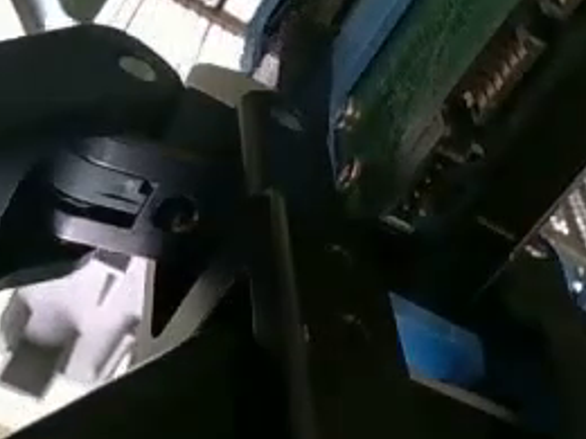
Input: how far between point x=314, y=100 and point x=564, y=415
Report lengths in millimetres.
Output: Approx. 58 mm.
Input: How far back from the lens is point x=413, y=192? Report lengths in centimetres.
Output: Approx. 11.3 cm.
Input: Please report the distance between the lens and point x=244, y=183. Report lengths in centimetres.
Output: Approx. 10.5 cm.
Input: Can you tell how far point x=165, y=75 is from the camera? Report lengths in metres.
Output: Approx. 0.112 m.
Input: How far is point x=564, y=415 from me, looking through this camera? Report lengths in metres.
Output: Approx. 0.090 m.
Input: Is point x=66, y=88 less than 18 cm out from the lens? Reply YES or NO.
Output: YES.
